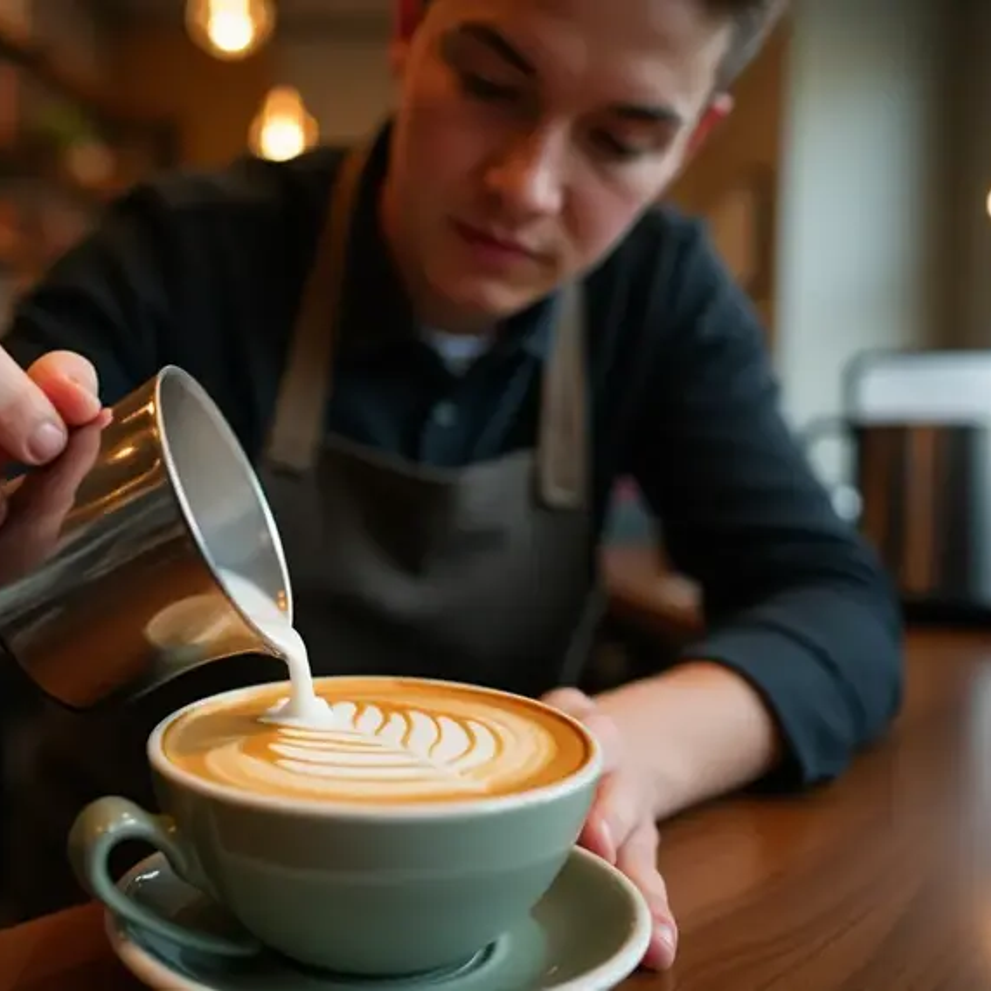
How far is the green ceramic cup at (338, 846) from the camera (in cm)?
45.1
